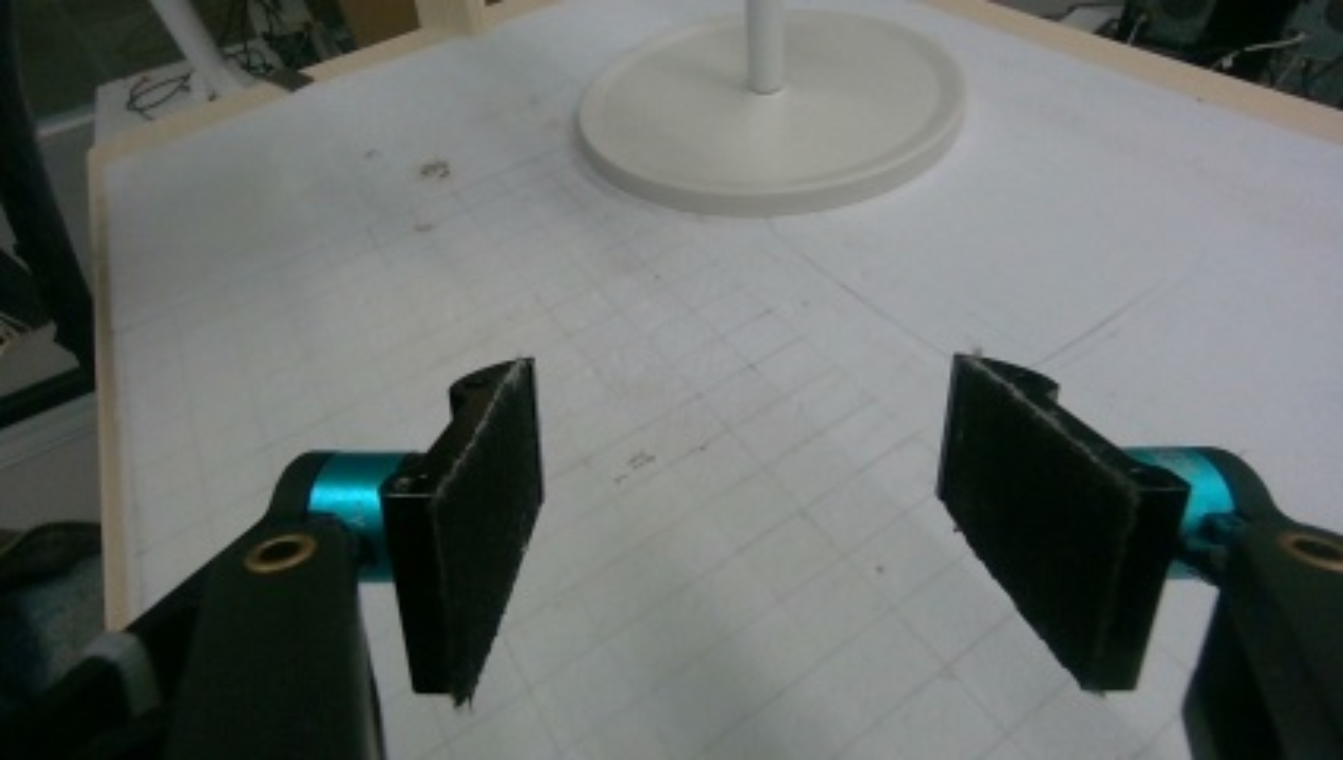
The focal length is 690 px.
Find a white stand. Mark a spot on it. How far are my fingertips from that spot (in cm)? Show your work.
Where the fingertips would meet: at (726, 419), depth ~ 11.2 cm
White stand: at (790, 128), depth ~ 34.6 cm
Forward = object depth - fingertip depth = 34.6 - 11.2 = 23.4 cm
Right of the fingertips ~ 5.1 cm
Down from the fingertips ~ -13.3 cm
Total distance = sqrt(forward**2 + right**2 + down**2) = sqrt(23.4**2 + 5.1**2 + (-13.3)**2) = 27.4 cm
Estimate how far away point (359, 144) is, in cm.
41.3
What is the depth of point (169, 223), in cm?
37.9
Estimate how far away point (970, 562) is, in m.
0.196
